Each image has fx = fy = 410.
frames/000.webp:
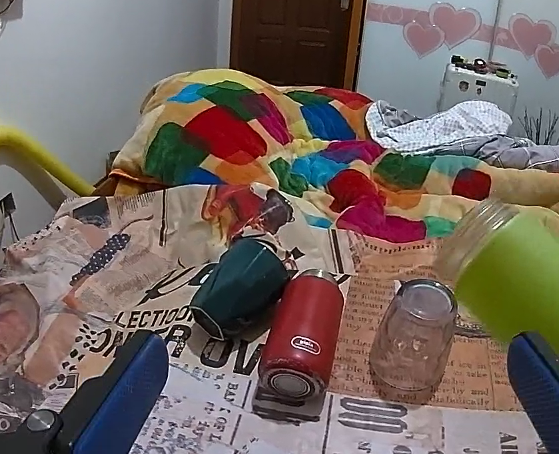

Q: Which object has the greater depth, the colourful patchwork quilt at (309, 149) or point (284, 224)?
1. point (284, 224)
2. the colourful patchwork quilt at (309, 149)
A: 2.
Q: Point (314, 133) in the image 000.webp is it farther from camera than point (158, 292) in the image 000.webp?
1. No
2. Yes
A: 2.
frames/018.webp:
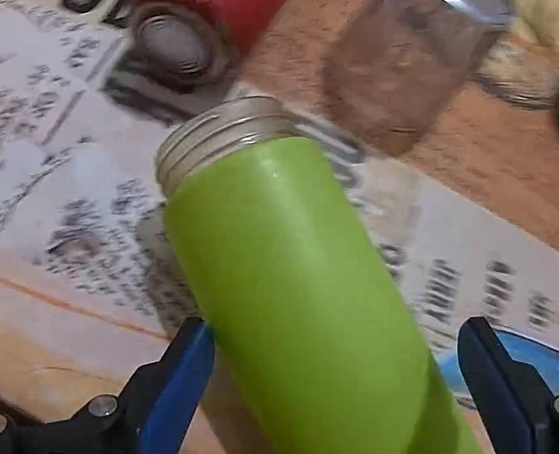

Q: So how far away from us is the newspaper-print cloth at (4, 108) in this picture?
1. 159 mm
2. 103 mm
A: 1.
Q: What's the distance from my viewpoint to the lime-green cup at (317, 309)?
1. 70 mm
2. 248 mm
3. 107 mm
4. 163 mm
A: 3.
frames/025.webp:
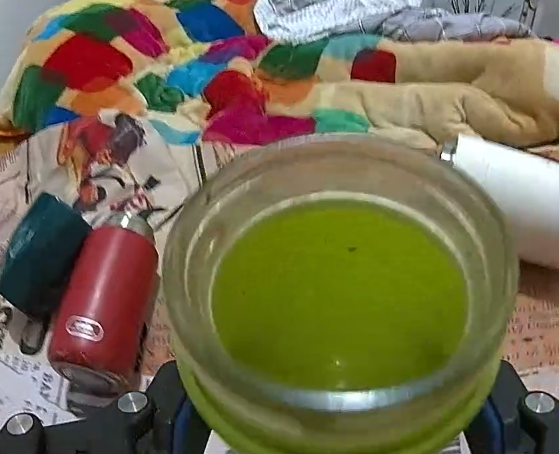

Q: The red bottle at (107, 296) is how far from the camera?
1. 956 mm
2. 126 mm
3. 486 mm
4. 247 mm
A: 4.
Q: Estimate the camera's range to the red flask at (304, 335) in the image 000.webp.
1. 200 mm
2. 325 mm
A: 2.
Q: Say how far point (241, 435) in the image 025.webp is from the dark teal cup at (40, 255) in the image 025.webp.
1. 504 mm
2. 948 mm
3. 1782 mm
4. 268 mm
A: 4.
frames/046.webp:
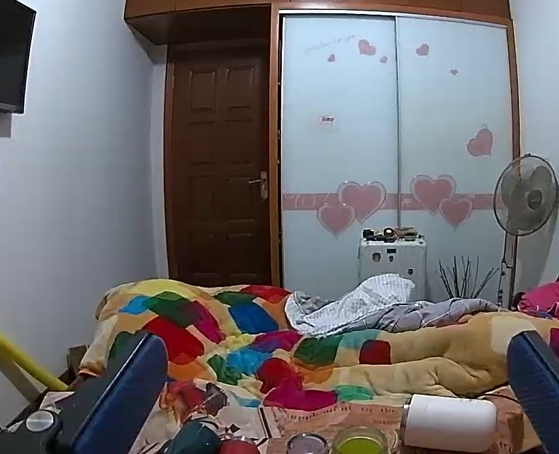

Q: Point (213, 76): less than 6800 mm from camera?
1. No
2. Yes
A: 2.
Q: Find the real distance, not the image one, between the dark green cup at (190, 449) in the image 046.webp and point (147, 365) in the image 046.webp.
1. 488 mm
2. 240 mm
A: 1.
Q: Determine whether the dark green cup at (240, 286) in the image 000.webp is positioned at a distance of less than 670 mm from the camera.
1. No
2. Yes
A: 2.
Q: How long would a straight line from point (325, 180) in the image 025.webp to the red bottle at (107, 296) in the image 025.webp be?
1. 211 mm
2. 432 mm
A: 1.
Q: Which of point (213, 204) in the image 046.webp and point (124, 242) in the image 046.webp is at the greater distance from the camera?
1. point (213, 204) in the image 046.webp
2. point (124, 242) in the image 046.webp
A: 1.
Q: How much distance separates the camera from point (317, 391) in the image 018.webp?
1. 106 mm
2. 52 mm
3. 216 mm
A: 1.
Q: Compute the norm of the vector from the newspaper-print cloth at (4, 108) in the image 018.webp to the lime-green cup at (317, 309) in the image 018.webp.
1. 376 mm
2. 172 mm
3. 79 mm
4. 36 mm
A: 2.
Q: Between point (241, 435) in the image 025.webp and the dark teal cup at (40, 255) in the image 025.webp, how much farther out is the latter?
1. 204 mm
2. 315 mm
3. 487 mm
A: 1.
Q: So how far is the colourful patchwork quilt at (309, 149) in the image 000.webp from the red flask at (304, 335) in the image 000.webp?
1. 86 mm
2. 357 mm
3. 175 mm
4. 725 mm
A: 4.
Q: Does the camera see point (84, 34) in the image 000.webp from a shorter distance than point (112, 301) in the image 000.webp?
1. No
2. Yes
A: 1.
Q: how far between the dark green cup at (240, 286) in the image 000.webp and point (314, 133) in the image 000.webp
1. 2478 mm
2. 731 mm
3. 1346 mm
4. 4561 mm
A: 2.
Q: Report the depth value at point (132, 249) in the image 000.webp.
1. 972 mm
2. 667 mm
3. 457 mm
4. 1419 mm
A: 2.
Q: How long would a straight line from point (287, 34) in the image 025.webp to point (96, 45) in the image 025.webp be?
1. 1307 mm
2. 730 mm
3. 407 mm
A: 3.
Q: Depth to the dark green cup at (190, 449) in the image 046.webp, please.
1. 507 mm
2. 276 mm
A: 1.
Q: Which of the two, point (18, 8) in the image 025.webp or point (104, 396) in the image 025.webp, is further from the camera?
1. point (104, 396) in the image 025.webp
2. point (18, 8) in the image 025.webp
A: 2.
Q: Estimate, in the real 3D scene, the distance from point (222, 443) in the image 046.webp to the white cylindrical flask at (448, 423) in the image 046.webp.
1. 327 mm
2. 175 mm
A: 1.
